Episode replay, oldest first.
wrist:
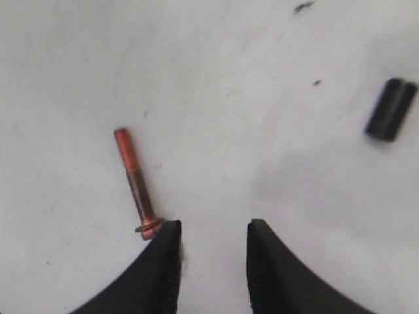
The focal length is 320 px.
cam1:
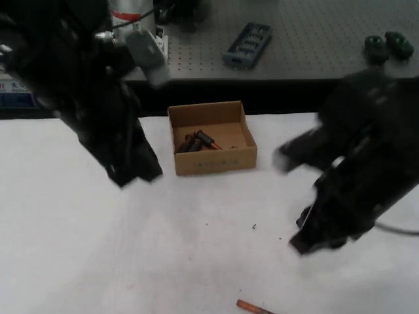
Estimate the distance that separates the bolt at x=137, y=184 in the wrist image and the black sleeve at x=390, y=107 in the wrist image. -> Roughly 15.7 cm in a straight line.
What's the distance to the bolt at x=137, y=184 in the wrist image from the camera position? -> 20.9 cm, roughly.
